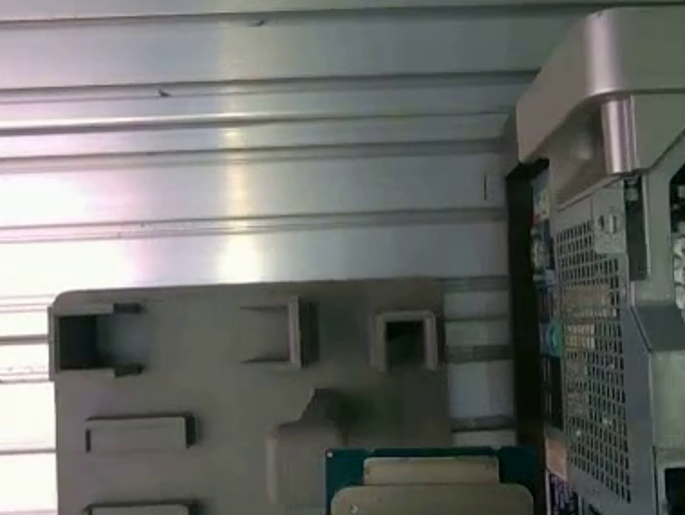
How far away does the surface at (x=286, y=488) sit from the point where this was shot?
258 millimetres.
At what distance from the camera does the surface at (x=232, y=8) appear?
423 millimetres.
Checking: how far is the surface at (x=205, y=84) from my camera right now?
421 millimetres.
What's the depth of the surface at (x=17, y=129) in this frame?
423 millimetres.
